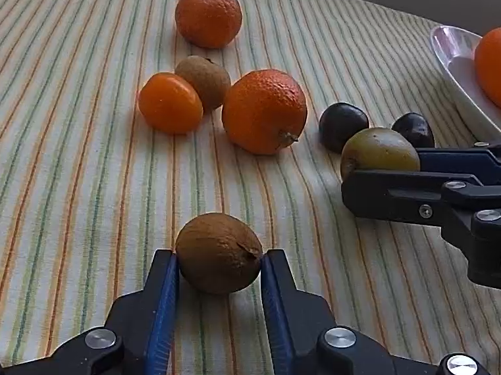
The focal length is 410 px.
- Ignore everything else; how wide is the fuzzy brown oval fruit at (218, 250)?
- 25 millimetres.
